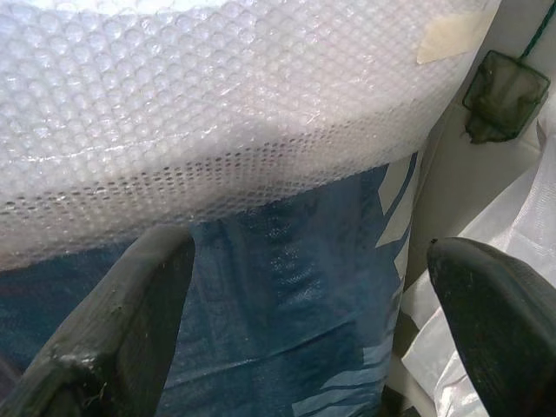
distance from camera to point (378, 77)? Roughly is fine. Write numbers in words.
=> Ten inches.
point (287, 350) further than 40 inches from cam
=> No.
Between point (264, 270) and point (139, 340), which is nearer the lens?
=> Point (139, 340).
